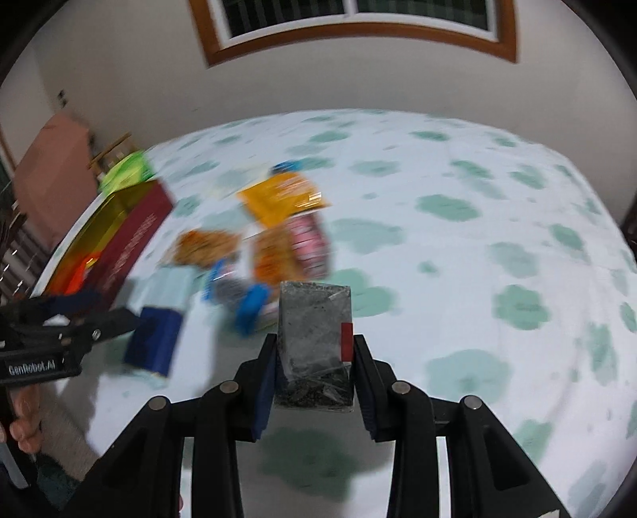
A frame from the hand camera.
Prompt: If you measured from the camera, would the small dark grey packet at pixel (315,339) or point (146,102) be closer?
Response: the small dark grey packet at pixel (315,339)

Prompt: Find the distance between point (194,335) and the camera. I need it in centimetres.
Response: about 18.6 centimetres

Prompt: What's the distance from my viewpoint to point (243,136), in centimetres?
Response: about 44.8 centimetres

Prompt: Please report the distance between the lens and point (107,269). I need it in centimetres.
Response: about 21.4 centimetres

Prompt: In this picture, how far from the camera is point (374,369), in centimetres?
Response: about 8.2 centimetres

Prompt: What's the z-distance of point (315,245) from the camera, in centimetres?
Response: about 18.0 centimetres

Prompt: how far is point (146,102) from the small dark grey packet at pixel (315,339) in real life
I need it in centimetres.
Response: about 191.6 centimetres

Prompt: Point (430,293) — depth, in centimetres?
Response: about 17.7 centimetres

